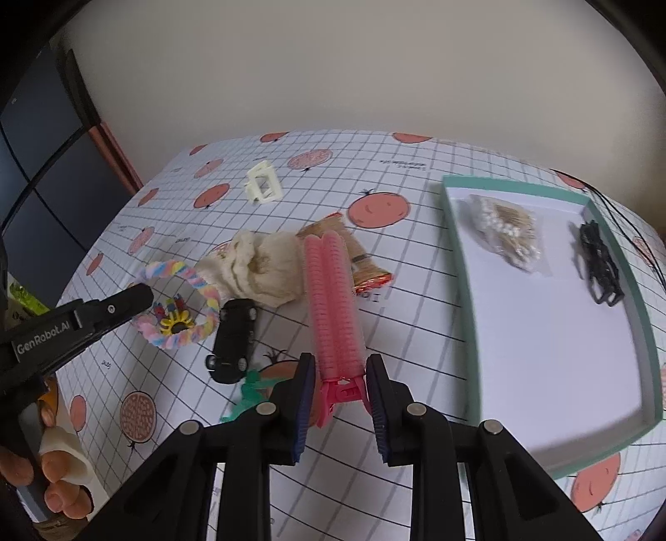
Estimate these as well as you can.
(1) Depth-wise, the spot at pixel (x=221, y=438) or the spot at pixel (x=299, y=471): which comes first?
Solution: Going with the spot at pixel (x=221, y=438).
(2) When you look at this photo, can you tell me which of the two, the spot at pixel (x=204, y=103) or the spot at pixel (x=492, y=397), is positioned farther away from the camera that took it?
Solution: My answer is the spot at pixel (x=204, y=103).
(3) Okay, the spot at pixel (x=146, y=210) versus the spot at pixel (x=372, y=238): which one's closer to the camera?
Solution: The spot at pixel (x=372, y=238) sits closer.
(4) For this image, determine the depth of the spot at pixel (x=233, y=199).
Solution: Maybe 0.344 metres.
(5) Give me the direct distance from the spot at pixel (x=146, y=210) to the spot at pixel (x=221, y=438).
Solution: Estimated: 0.577 metres.
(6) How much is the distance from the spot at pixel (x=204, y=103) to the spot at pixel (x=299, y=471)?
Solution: Looks like 0.825 metres.
